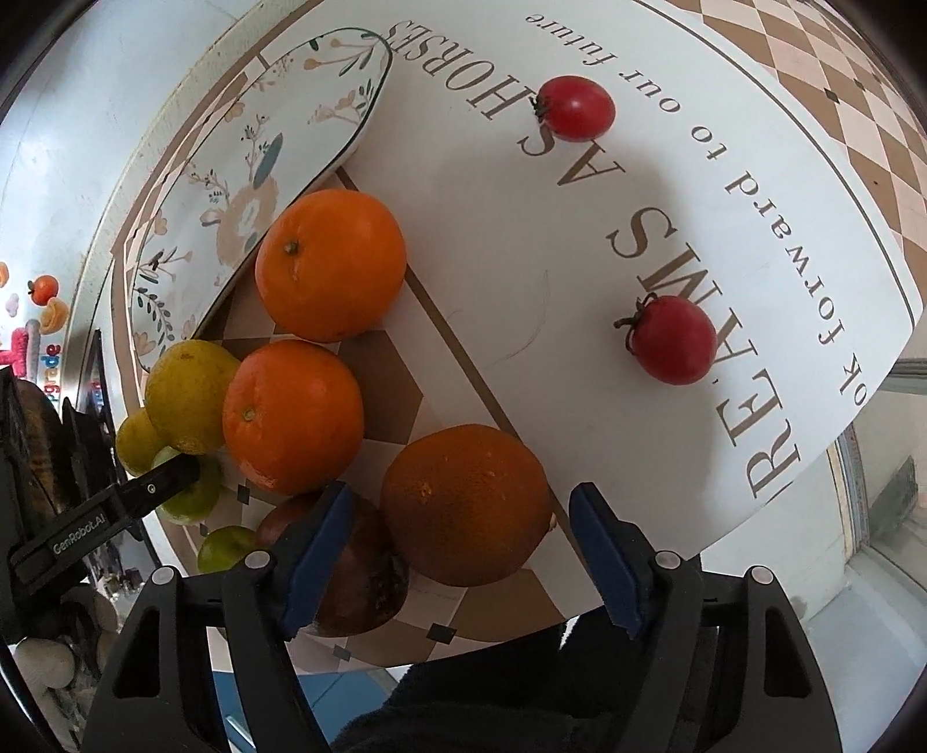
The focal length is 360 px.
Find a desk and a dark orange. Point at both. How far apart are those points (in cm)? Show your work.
Desk: at (665, 439), depth: about 11.8 cm
Dark orange: at (463, 504), depth: about 9.0 cm
Gap in the image plane: about 7.7 cm
Depth gap = 11.8 - 9.0 = 2.8 cm
Distance = sqrt(gap in the image plane^2 + depth gap^2) = sqrt(7.7^2 + 2.8^2) = 8.2 cm
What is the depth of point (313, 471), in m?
0.125
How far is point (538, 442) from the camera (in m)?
0.134
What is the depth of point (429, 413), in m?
0.148
